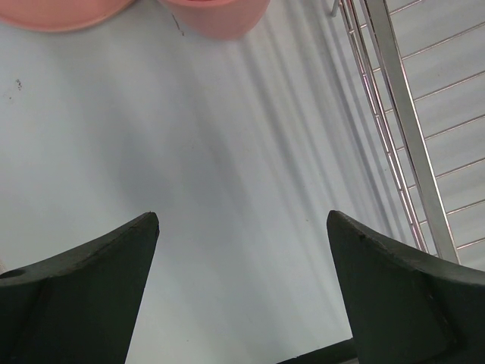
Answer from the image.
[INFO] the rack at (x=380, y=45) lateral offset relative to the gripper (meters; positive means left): -0.060
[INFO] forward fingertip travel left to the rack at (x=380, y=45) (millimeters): 44
